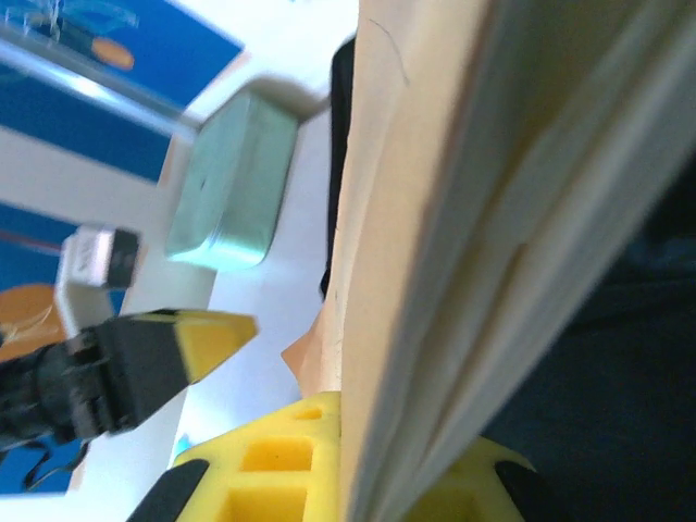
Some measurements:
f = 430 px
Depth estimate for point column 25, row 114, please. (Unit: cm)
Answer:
In this image, the depth of point column 25, row 114 is roughly 66 cm.
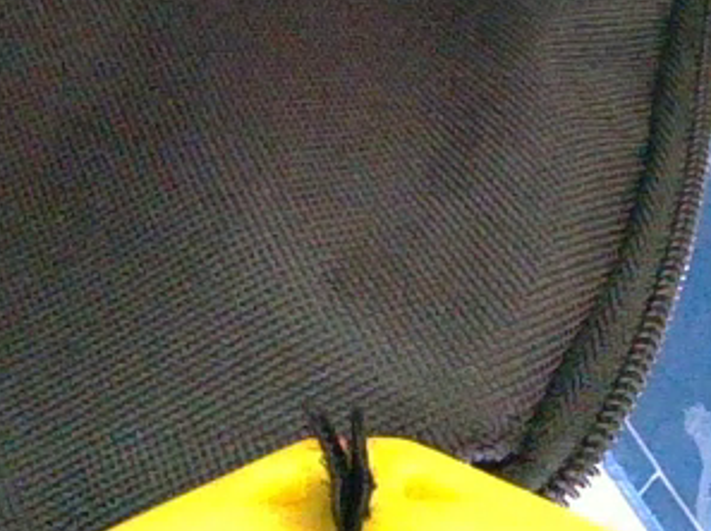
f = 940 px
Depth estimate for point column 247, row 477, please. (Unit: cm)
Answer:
In this image, the depth of point column 247, row 477 is roughly 9 cm.
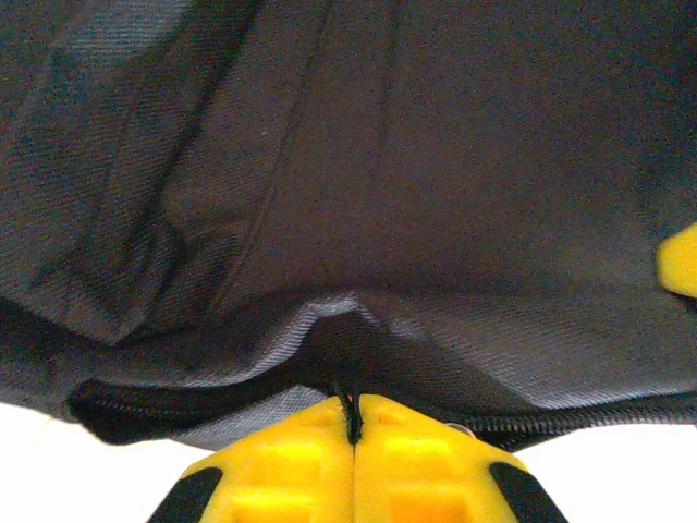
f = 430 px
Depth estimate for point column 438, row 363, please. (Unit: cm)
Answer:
In this image, the depth of point column 438, row 363 is roughly 14 cm.
